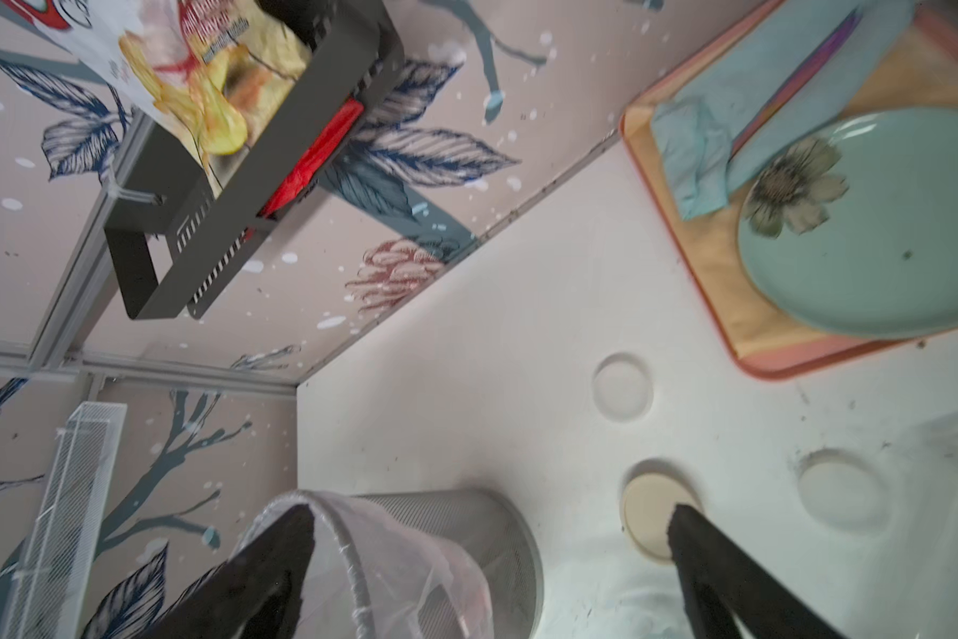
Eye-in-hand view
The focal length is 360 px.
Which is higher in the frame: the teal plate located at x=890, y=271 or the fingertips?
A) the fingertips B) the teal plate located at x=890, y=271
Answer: B) the teal plate located at x=890, y=271
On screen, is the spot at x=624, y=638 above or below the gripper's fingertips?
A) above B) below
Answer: B) below
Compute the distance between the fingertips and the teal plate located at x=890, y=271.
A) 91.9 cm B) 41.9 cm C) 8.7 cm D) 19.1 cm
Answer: B) 41.9 cm
